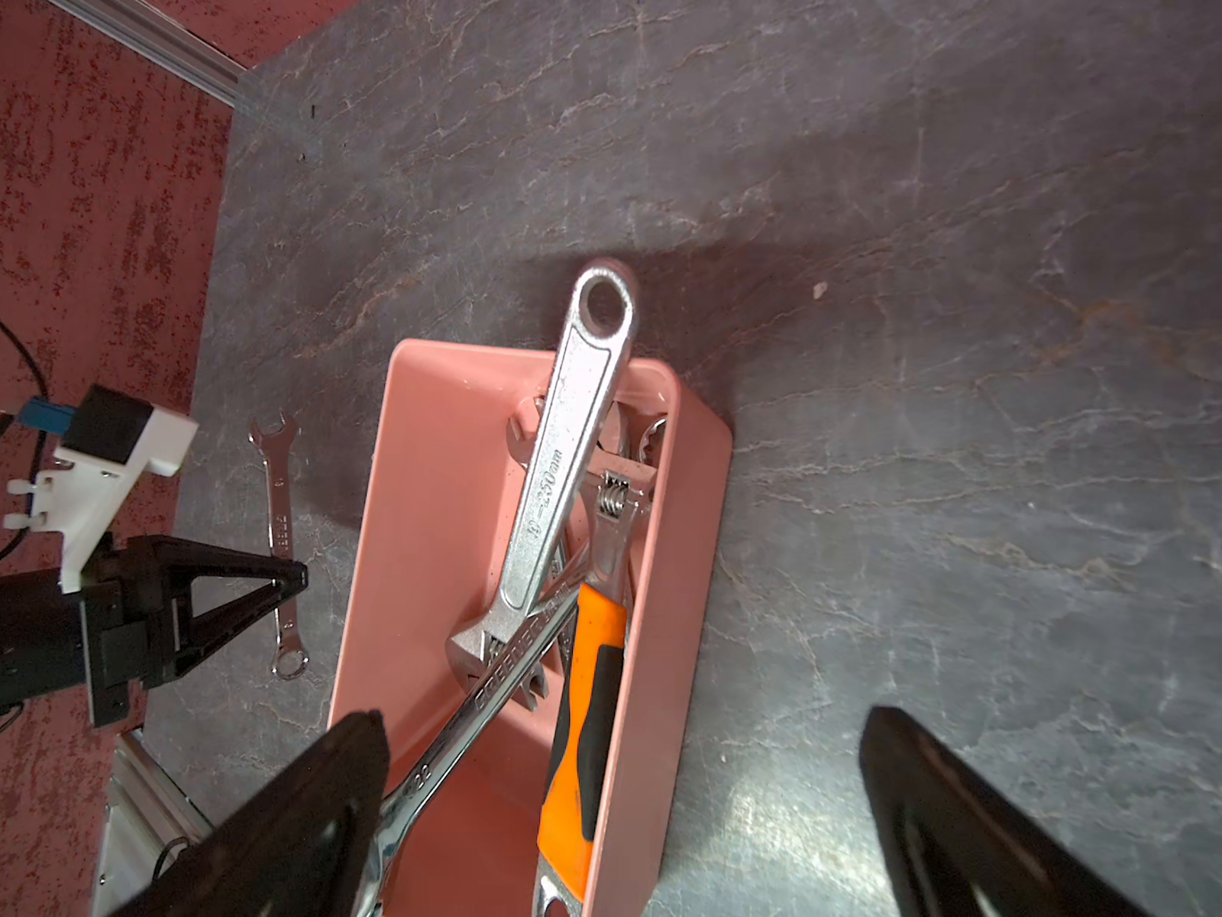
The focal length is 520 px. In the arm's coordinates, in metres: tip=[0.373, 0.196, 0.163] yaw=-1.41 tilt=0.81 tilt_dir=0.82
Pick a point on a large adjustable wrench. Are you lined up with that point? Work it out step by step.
Large adjustable wrench: pixel (591, 358)
Going straight down, the gripper lands at: (808, 626)
Gap right in the image ≈ -0.049 m
Gap up in the image ≈ 0.092 m
Image right, in the arm's axes = (cos(yaw), sin(yaw)) = (cos(-1.41), sin(-1.41)) = (0.160, -0.987)
Image up, in the arm's axes = (-sin(yaw), cos(yaw)) = (0.987, 0.160)
Move = gap right · image right + gap up · image up = -0.049 · (0.160, -0.987) + 0.092 · (0.987, 0.160) = (0.083, 0.063) m
Target = tip + move = (0.373, 0.196) + (0.083, 0.063) = (0.456, 0.259) m
Length of the move = √(0.083² + 0.063²) = 0.104 m
Lined up (within 0.02 m)? 0.104 ≥ 0.02, so no
